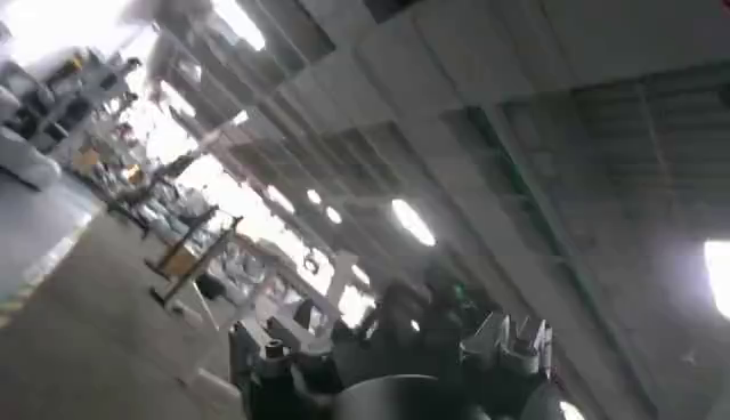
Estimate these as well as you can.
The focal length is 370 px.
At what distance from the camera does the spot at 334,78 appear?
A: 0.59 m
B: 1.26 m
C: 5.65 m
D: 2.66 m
C
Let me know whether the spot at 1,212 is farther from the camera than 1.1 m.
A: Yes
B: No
A
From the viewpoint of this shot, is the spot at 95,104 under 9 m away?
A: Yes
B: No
A
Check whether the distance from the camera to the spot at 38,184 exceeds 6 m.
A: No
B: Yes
A
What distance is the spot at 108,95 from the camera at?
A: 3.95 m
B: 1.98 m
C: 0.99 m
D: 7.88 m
A
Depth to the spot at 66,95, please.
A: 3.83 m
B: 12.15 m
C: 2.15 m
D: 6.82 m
A
